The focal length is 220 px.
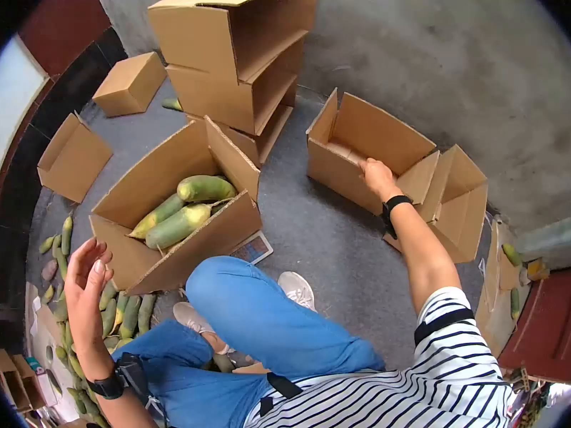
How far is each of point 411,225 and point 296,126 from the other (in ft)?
2.129

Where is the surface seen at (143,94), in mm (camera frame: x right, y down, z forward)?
(-748, -639, 851)

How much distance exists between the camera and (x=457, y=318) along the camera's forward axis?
7.07 inches

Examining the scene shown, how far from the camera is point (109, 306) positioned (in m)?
0.568

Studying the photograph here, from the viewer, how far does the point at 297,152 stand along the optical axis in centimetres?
81.5

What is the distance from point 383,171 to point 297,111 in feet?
1.773

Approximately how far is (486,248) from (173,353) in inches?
49.56

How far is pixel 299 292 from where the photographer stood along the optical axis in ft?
2.099

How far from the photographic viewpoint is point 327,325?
1.219ft

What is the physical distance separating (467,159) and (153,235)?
0.960m

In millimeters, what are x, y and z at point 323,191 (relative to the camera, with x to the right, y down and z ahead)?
(139, -83, 791)

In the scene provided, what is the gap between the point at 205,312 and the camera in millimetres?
300

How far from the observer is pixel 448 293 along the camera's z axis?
21.0 centimetres

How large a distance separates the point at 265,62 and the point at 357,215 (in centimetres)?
58.8

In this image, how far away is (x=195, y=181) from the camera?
1.521 ft

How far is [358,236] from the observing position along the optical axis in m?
0.747

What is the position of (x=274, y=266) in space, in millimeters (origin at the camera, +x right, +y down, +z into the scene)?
(-37, 171, 710)
